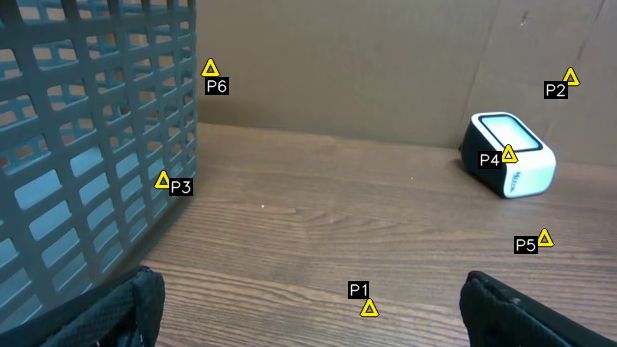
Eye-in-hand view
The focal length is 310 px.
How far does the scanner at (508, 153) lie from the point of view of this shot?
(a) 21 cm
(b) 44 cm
(b) 44 cm
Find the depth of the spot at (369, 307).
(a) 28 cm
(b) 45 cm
(a) 28 cm
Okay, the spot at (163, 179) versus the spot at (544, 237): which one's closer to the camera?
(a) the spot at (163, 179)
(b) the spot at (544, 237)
(a) the spot at (163, 179)
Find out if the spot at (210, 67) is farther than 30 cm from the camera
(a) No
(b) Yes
(b) Yes
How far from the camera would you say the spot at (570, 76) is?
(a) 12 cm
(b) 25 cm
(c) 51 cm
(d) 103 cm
(c) 51 cm
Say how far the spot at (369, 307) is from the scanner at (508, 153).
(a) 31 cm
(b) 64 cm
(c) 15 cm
(a) 31 cm
